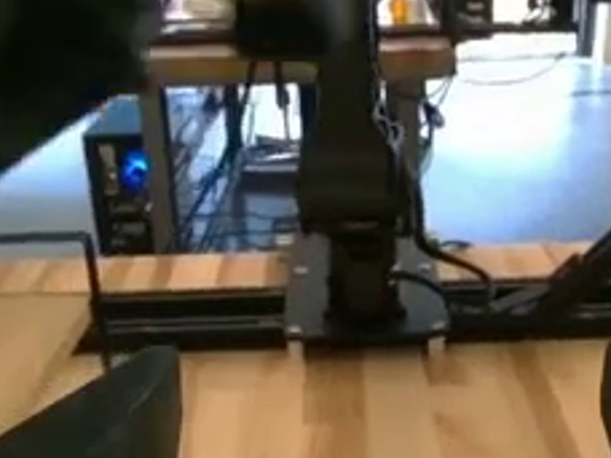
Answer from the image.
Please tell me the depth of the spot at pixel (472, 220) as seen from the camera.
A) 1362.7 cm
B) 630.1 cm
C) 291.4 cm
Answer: C)
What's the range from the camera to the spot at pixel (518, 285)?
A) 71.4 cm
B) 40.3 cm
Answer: A)
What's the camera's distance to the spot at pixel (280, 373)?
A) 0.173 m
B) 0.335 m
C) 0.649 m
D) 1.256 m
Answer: C)
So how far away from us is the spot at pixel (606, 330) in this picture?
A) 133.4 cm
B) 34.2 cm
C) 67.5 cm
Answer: C)
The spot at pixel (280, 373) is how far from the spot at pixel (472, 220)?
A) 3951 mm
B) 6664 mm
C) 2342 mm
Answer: C)
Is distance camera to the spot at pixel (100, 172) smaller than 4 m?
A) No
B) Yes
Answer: B)
